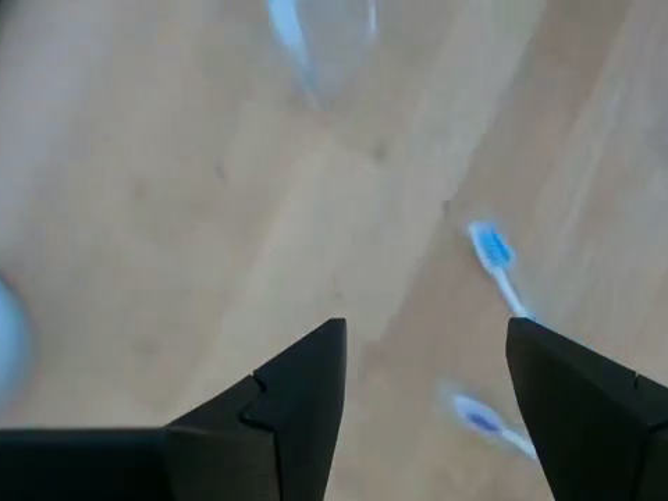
Distance of the toothbrush at pixel 496,255 from the lens? Answer: approximately 11 inches
Camera view: the toothbrush at pixel 496,255 left or right of the gripper? Answer: right
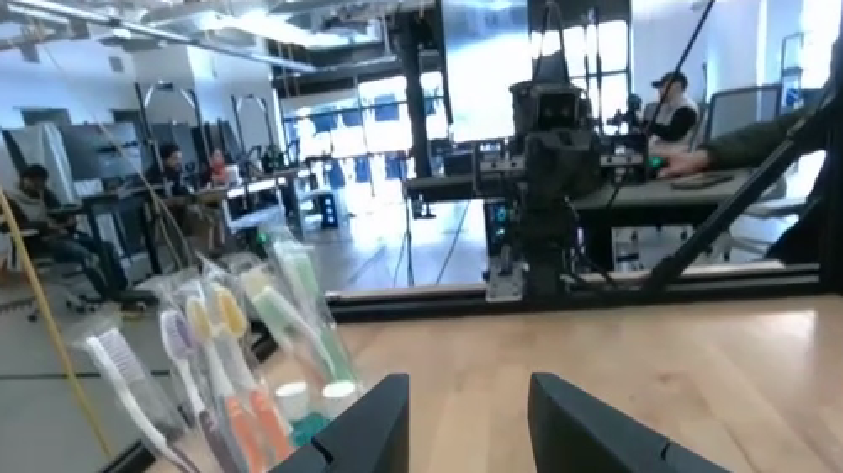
Distance of the toothbrush at pixel 239,419 from the lens? Answer: approximately 12 inches
Camera view: the toothbrush at pixel 239,419 left or right of the gripper? Answer: left
